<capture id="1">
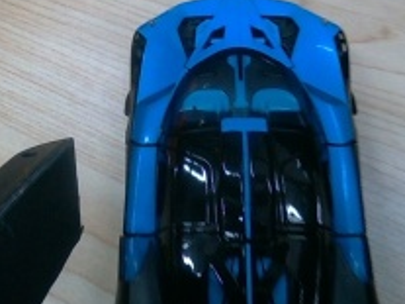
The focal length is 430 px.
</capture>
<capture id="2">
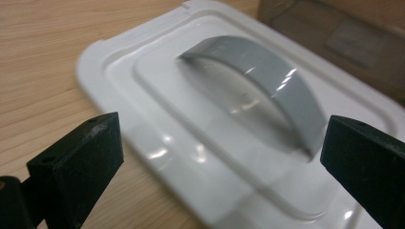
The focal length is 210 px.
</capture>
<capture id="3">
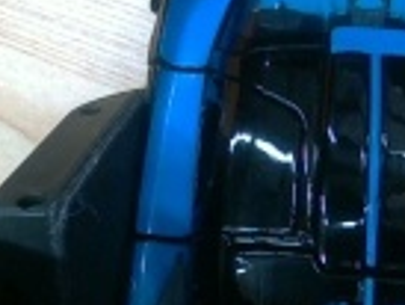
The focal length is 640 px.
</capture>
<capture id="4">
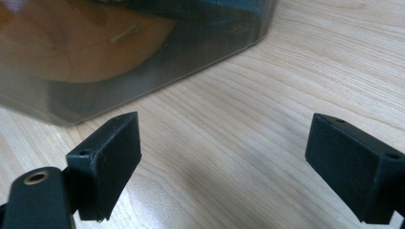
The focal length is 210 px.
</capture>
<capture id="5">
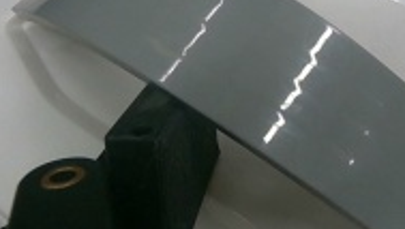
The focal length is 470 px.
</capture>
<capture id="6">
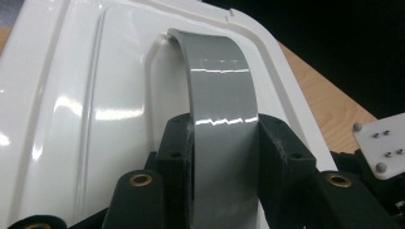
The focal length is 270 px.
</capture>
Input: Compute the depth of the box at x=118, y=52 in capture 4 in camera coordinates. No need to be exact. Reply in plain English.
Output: Looking through the camera, the box at x=118, y=52 in capture 4 is about 120 mm away.
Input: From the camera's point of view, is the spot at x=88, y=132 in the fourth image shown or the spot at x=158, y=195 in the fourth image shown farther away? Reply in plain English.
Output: Measured from the camera, the farther of the spot at x=158, y=195 in the fourth image shown and the spot at x=88, y=132 in the fourth image shown is the spot at x=88, y=132 in the fourth image shown.
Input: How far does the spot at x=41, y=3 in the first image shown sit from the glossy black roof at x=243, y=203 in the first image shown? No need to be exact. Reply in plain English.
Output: The segment joining the glossy black roof at x=243, y=203 in the first image shown and the spot at x=41, y=3 in the first image shown has a length of 129 mm.
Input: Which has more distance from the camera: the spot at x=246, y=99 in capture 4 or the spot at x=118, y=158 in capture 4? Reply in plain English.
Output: Of the two, the spot at x=118, y=158 in capture 4 and the spot at x=246, y=99 in capture 4, the farther is the spot at x=246, y=99 in capture 4.
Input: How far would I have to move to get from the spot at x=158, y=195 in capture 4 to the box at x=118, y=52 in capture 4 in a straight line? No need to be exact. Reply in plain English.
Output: Taking depth into account, the spot at x=158, y=195 in capture 4 and the box at x=118, y=52 in capture 4 are 87 mm apart.
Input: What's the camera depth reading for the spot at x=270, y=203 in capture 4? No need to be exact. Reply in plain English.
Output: The z-distance from the camera to the spot at x=270, y=203 in capture 4 is 114 mm.
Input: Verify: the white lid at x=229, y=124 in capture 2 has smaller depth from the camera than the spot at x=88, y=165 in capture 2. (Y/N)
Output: N
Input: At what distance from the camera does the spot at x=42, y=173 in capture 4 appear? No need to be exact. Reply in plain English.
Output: The depth of the spot at x=42, y=173 in capture 4 is 61 mm.
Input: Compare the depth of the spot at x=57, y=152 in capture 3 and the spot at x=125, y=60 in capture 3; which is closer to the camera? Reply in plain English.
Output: The spot at x=57, y=152 in capture 3 and the spot at x=125, y=60 in capture 3 differ in depth, and the closer of them is the spot at x=57, y=152 in capture 3.
